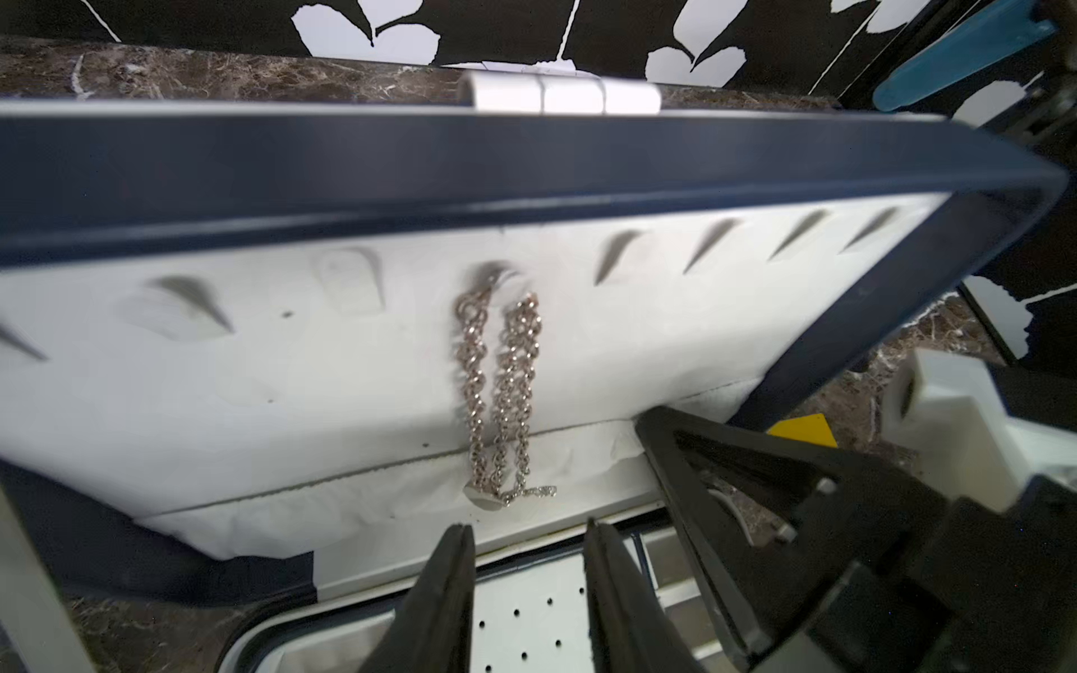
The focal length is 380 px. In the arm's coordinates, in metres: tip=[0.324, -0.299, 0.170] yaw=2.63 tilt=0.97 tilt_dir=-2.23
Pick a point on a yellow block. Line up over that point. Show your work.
Yellow block: at (805, 428)
Where the gripper would land: (488, 539)
Offset right in the picture ≈ 0.247 m
Offset up in the picture ≈ 0.070 m
Picture right, in the arm's axes = (cos(yaw), sin(yaw)) = (cos(2.63), sin(2.63)) = (-0.872, 0.490)
Picture up, in the arm's axes = (-sin(yaw), cos(yaw)) = (-0.490, -0.872)
Move = offset right × picture right + offset up × picture up = 0.247 × (-0.872, 0.490) + 0.070 × (-0.490, -0.872) = (-0.250, 0.060) m
New position = tip + move = (0.324, -0.299) + (-0.250, 0.060) = (0.074, -0.239) m
Length of the move = √((-0.250)² + 0.060²) = 0.257 m
Lined up before the move (within 0.02 m)? 0.257 ≥ 0.02, so no
